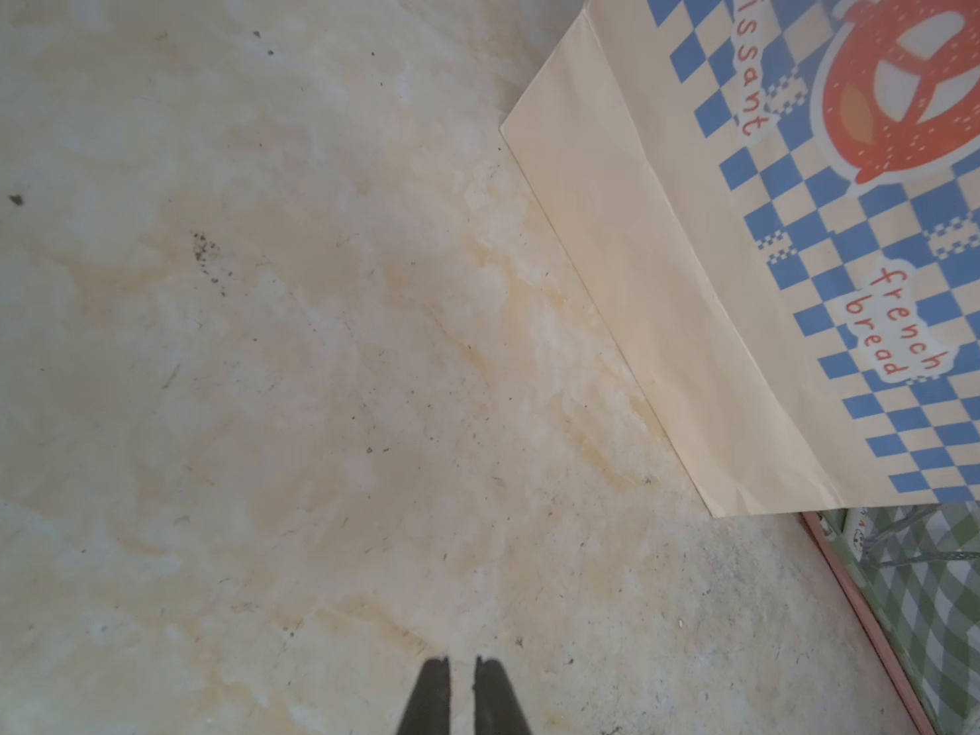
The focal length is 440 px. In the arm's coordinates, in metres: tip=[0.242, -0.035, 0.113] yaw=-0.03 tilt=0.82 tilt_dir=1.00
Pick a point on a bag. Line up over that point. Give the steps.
Bag: at (798, 169)
Going straight down, the gripper lands at: (333, 604)
Error right in the image: about 0.139 m
Error up in the image: about 0.153 m
Image right, in the arm's axes = (cos(yaw), sin(yaw)) = (cos(-0.03), sin(-0.03)) = (1.000, -0.030)
Image up, in the arm's axes = (-sin(yaw), cos(yaw)) = (0.030, 1.000)
Move = error right * image right + error up * image up = 0.139 * (1.000, -0.030) + 0.153 * (0.030, 1.000) = (0.144, 0.149) m
Target = tip + move = (0.242, -0.035) + (0.144, 0.149) = (0.386, 0.114) m
Length of the move = sqrt(0.144^2 + 0.149^2) = 0.207 m
Already lined up (within 0.02 m)? 0.207 >= 0.02, so no
